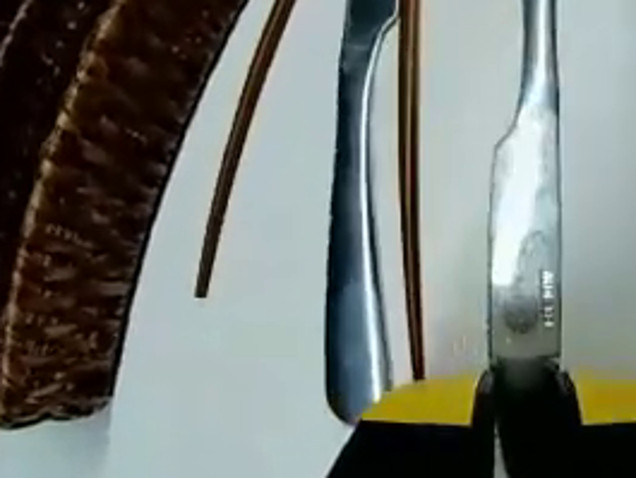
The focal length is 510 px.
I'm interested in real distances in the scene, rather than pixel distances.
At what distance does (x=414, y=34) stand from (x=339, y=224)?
0.064 m

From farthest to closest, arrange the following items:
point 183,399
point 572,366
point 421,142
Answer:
point 183,399, point 421,142, point 572,366

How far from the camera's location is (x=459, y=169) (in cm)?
13.7

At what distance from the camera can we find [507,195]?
130mm

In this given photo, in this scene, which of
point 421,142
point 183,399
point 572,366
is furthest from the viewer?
point 183,399

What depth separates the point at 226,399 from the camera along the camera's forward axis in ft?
0.522

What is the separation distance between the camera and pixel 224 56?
0.592ft

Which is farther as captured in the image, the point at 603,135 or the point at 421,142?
the point at 421,142

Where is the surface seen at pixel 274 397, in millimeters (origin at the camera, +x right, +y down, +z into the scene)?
(-16, 48, 152)

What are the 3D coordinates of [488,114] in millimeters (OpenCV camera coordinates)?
(48, -36, 136)

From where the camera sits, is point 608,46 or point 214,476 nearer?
point 608,46

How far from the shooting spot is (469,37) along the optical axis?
0.142 m

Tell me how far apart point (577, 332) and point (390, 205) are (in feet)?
0.205

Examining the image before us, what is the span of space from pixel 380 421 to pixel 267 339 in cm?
6.5

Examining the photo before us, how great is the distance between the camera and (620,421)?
7.4cm

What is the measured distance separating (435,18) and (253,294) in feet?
0.341

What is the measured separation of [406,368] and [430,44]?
9.7cm

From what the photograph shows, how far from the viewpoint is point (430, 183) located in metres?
0.140

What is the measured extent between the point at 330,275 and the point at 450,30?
0.083 metres

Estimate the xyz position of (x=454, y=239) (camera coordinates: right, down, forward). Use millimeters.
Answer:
(37, 0, 135)

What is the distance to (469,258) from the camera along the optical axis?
0.133 metres

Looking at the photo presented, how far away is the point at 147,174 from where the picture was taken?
17.1 cm
